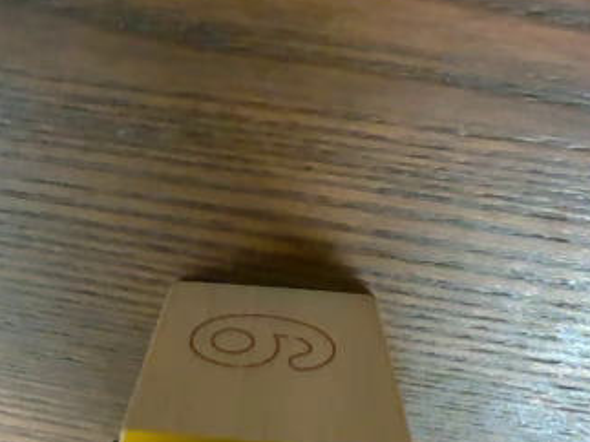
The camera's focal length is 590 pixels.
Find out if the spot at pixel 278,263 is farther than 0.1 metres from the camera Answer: no
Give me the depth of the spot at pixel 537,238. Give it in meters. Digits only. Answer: 0.083
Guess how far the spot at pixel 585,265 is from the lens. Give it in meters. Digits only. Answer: 0.084
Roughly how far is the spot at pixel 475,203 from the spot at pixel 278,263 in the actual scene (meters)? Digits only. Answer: 0.027
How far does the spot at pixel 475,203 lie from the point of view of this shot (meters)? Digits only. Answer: 0.081
